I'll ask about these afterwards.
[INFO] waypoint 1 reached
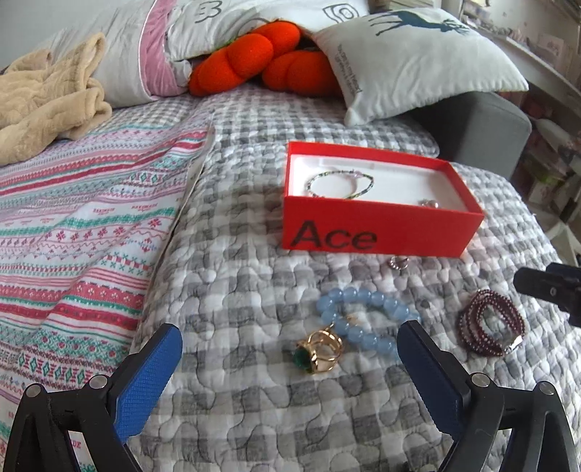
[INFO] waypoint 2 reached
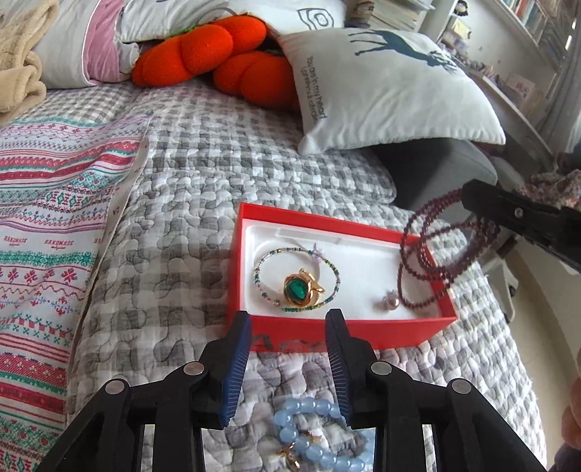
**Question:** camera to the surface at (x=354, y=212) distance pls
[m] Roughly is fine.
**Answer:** It's 0.34 meters away.

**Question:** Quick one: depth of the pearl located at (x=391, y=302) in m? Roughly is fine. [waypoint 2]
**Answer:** Estimated at 0.20 meters.

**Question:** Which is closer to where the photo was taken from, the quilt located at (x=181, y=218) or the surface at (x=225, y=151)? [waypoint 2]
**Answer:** Should be the quilt located at (x=181, y=218).

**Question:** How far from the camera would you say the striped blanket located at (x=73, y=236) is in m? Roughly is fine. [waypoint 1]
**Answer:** Somewhere near 0.29 meters.

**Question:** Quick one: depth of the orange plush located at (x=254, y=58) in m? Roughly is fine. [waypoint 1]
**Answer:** Maybe 0.55 meters.

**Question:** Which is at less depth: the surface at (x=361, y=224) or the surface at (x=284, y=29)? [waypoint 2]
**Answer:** The surface at (x=361, y=224), by the look of it.

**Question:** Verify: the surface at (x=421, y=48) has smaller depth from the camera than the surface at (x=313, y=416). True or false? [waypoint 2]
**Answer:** false

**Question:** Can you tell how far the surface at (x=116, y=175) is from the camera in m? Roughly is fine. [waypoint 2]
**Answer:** I'd estimate 0.29 meters.

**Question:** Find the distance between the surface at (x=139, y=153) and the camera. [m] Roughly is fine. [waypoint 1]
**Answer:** Depth: 0.43 meters.

